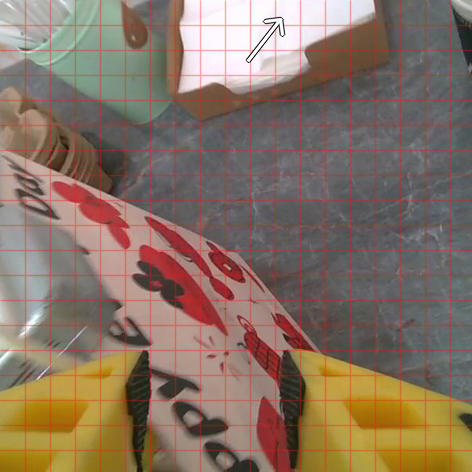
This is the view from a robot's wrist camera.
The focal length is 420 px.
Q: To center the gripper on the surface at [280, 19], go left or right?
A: right
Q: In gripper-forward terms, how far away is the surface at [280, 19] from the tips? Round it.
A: 14 in
